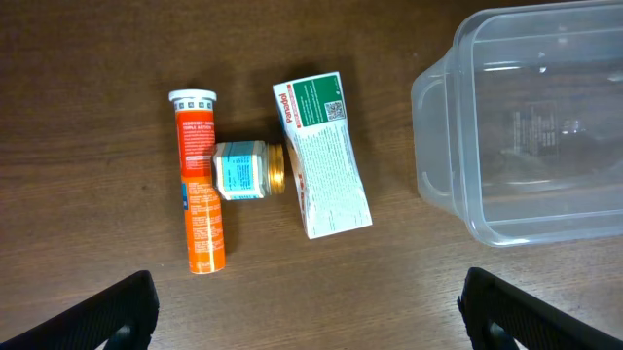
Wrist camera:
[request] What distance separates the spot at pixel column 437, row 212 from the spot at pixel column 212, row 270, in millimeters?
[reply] 195 mm
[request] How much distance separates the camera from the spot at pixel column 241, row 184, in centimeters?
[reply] 22.6 cm
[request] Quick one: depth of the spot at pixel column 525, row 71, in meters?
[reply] 0.278 m
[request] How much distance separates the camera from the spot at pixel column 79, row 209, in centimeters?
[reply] 25.5 cm
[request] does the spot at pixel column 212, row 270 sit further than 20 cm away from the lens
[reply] Yes
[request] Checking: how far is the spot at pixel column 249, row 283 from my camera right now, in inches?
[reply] 10.6 in
